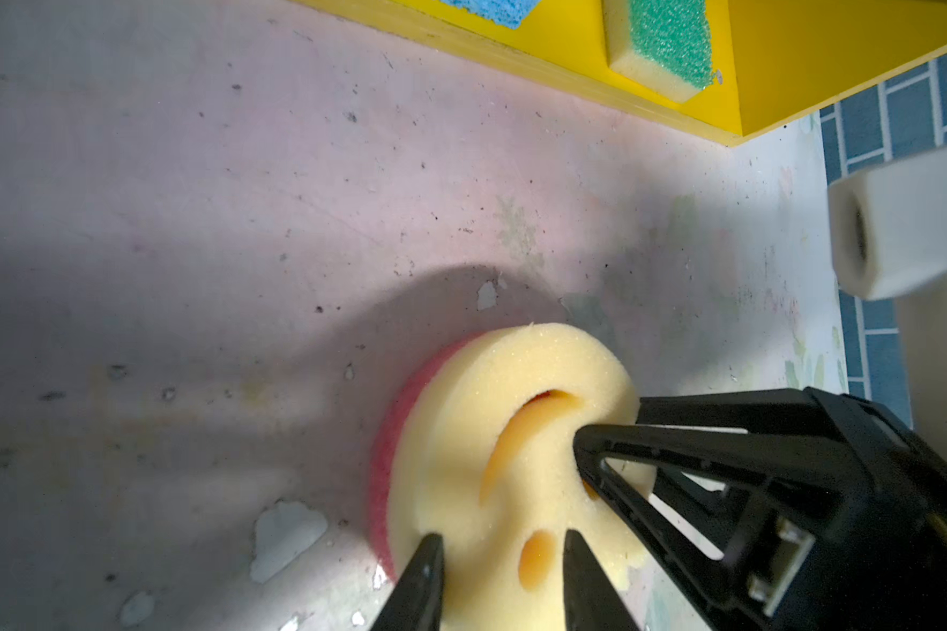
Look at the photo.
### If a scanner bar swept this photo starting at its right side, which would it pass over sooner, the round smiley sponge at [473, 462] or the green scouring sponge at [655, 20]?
the green scouring sponge

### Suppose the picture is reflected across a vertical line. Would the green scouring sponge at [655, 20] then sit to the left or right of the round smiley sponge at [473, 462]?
left

